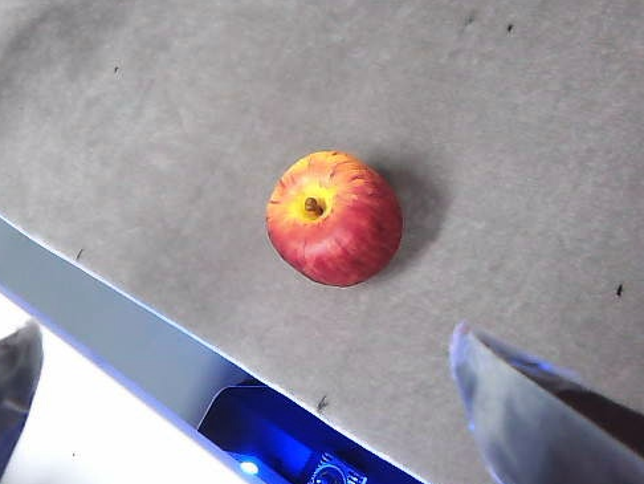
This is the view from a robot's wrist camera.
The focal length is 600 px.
Locate an apple with one point.

(334, 218)

